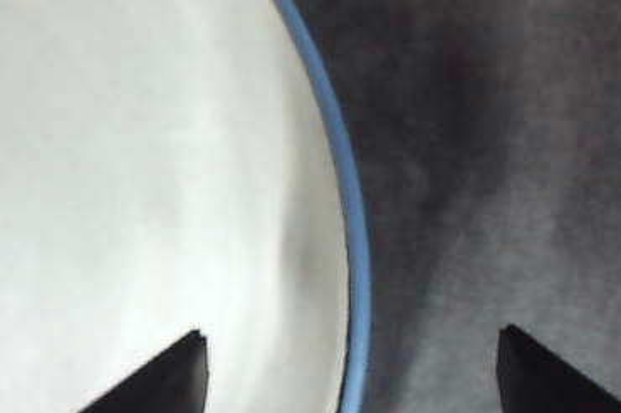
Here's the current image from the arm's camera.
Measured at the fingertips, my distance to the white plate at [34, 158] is 0.08 m.
